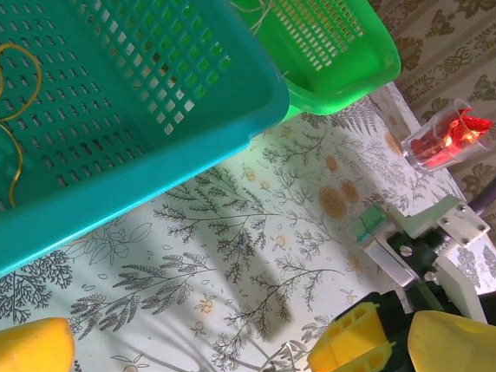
If someone looks at this photo as it is, which side, right or left, should they search for the teal basket at (159, 87)? left
Is the left half of the image free of the part of the green basket at (331, 47)? yes
A person stands in front of the camera, facing it. Which of their hands, left or right, is farther from the green basket at (331, 47)? right
Want the teal basket at (159, 87) farther from the image centre? Push it from which side, right or left? right
